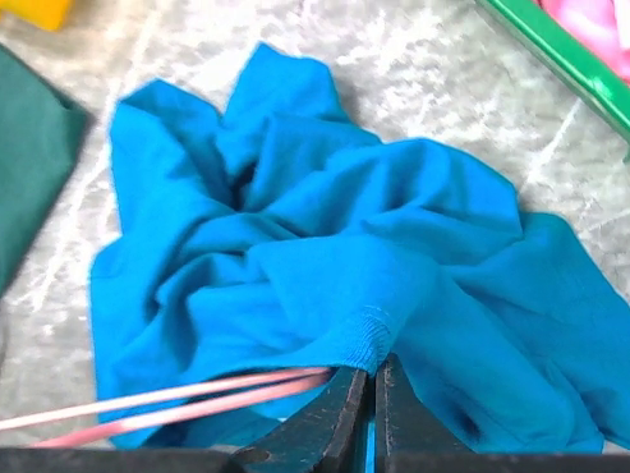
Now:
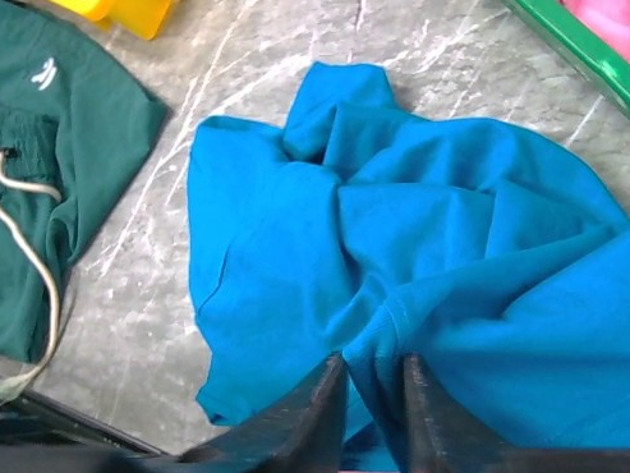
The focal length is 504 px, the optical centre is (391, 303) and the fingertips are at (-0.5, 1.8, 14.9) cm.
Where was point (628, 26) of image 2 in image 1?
[610, 28]
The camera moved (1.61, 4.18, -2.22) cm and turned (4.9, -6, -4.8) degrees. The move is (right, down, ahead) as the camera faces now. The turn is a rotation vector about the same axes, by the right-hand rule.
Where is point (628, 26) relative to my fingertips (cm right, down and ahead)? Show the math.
Match in image 1: (610, 28)
Lens distortion: small
With the camera's turn undone = (610, 28) rotated by (-4.9, 6, 4.8) degrees = (686, 90)
Shift in y = 90 − 26 = 64 px
Pixels from centre = 90 − 303 = -213 px
Depth = (focal length × move down − pixels from centre × move ahead) / shift = (504 × 4.18 − (-213) × (-2.22)) / 64 = (2106.72 − 472.86) / 64 = 1633.86 / 64 = 25.5 cm
Right of the camera ≈ 12.2 cm
Down from the camera ≈ -14.2 cm
Offset = (right, down, depth) − fingertips = (12.2, -14.2, 25.5) − (-0.5, 1.8, 14.9) = (12.7, -16.0, 10.6) cm
Between the fingers? no
